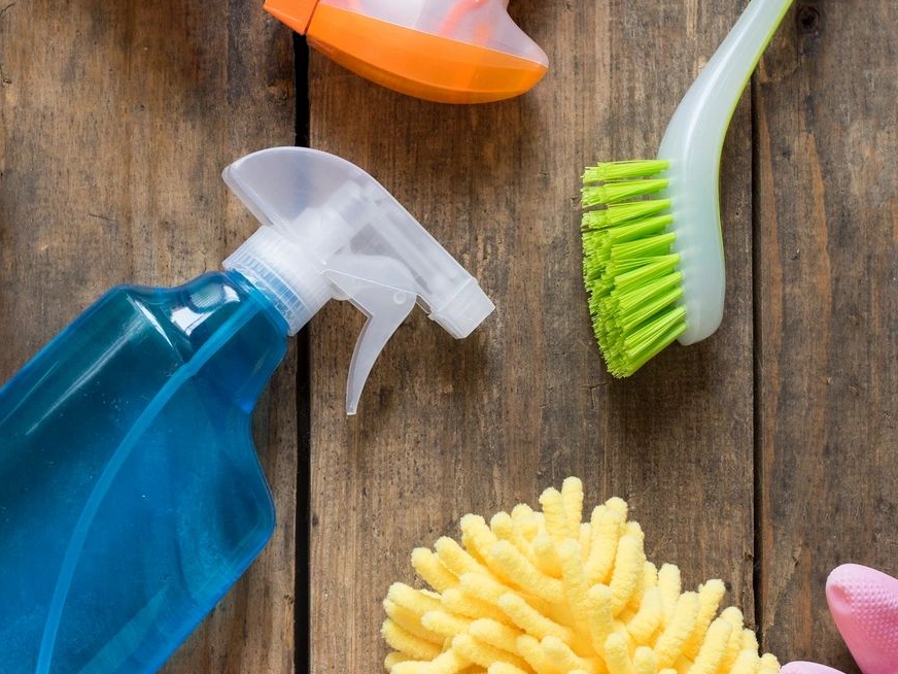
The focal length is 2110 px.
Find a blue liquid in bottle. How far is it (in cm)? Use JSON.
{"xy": [71, 527], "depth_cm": 57.9}
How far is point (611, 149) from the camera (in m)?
0.627
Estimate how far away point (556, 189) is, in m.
0.627
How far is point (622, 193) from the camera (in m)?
0.606
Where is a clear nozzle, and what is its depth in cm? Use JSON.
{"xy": [345, 250], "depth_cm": 58.8}
